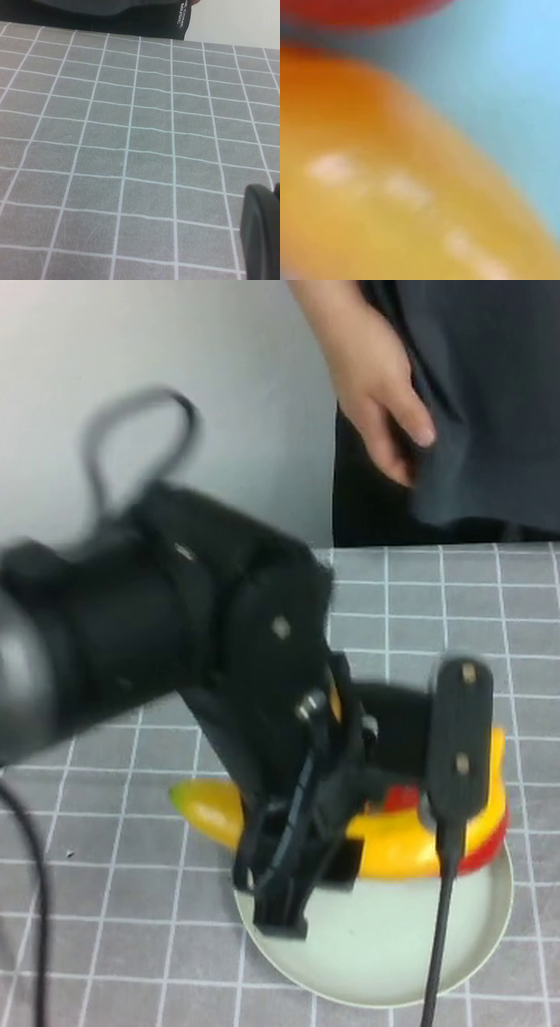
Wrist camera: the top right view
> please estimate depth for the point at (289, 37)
8.8 inches
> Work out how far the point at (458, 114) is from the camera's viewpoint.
8.9 inches
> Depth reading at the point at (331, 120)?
7.7 inches
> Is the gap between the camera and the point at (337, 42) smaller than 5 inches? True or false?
false
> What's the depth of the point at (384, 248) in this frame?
7.6 inches
